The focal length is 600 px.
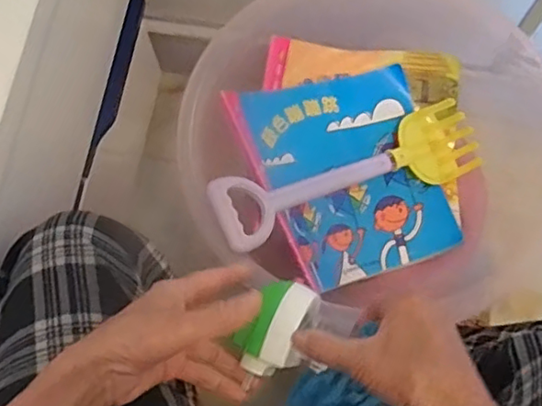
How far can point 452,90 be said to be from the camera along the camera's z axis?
2.252 feet

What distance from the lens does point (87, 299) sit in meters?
0.433

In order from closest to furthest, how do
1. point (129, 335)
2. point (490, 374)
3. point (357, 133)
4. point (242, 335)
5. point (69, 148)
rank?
point (129, 335) → point (242, 335) → point (490, 374) → point (69, 148) → point (357, 133)

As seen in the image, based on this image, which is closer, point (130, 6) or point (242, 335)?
point (242, 335)

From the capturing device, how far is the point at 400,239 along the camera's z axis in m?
0.672

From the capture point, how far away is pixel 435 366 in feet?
1.195

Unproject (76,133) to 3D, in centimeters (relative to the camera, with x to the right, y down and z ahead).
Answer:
(-20.7, -7.4, 63.3)

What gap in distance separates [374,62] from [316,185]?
189 millimetres

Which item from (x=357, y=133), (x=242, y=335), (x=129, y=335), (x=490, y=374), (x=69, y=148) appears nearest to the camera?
(x=129, y=335)

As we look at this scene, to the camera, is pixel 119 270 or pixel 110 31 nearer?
pixel 119 270

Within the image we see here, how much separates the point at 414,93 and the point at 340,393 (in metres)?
0.409

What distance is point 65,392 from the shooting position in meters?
0.360

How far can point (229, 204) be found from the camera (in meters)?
0.537

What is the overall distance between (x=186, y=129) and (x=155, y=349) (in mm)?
256

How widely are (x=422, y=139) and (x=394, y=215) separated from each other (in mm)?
96

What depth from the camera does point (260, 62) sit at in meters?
0.634

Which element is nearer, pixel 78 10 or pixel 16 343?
pixel 16 343

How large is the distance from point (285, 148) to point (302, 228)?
90 millimetres

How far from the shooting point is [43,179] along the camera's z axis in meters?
0.561

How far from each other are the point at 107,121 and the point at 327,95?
0.256m

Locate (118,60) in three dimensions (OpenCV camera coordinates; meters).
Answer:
(-0.183, -0.172, 0.716)

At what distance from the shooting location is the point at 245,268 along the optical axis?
48.4cm

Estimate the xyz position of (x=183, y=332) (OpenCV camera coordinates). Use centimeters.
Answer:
(-5.8, 8.5, 39.0)
